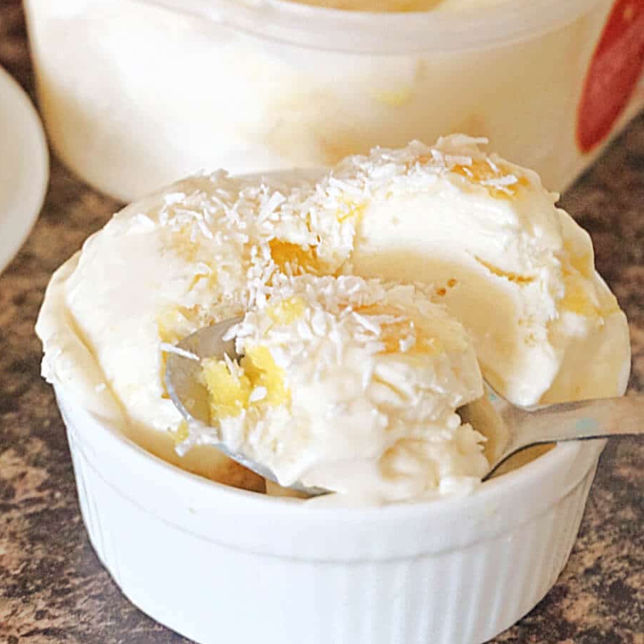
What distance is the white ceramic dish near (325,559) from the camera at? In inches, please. 12.9
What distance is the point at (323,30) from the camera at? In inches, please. 16.2
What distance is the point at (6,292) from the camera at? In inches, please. 17.8
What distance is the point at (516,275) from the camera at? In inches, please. 13.7
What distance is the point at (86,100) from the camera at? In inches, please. 18.2
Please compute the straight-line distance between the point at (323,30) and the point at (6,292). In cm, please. 9.7
